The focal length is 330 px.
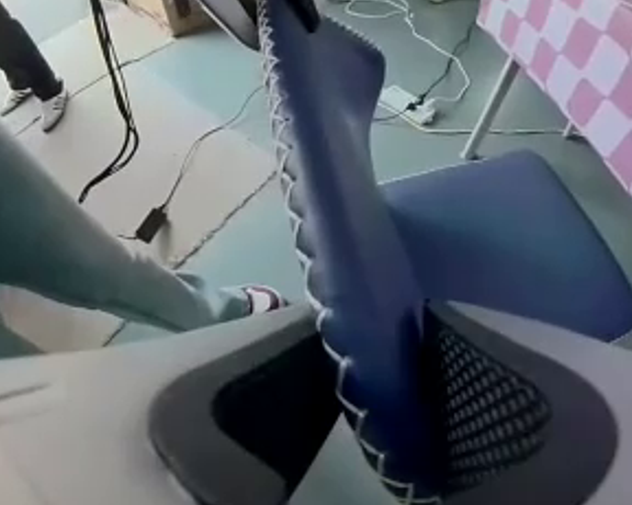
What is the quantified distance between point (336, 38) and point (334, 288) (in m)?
0.16

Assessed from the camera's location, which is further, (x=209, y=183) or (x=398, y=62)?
(x=398, y=62)

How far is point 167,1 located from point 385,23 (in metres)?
1.19

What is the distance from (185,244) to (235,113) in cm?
55.7

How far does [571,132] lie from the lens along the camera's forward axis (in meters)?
1.04

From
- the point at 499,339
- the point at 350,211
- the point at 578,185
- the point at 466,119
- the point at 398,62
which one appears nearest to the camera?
the point at 499,339

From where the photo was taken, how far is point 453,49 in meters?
1.34

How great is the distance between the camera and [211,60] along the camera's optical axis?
1396mm

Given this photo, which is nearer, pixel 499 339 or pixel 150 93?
pixel 499 339

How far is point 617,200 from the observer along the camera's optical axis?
0.92 meters

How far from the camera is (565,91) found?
1.495 feet

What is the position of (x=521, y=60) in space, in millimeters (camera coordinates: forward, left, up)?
(547, -449, 406)

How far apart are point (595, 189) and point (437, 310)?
1.32 meters

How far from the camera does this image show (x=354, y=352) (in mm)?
91

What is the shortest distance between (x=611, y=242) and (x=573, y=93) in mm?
737

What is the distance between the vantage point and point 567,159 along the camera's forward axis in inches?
40.06

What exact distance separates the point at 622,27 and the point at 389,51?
126.8 cm

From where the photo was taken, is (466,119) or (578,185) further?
(466,119)

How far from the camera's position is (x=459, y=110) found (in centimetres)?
116.1

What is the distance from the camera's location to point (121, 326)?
946 mm

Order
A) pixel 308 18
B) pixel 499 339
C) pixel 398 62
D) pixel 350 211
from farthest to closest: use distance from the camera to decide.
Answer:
pixel 398 62 → pixel 308 18 → pixel 350 211 → pixel 499 339

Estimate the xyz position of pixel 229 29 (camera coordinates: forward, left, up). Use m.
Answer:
(0.152, 0.052, 0.114)

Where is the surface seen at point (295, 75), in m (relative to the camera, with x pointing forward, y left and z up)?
(0.119, 0.011, 0.068)
